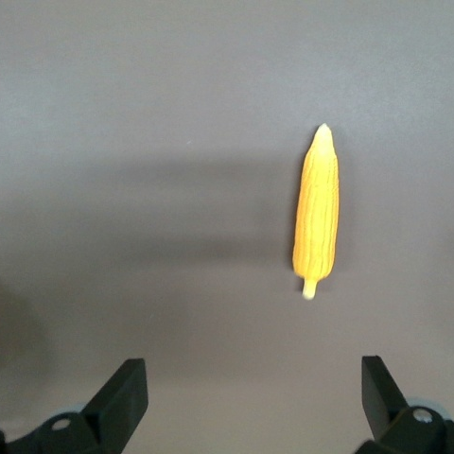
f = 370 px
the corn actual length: 0.21 metres
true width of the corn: 0.05 metres
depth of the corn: 0.41 metres
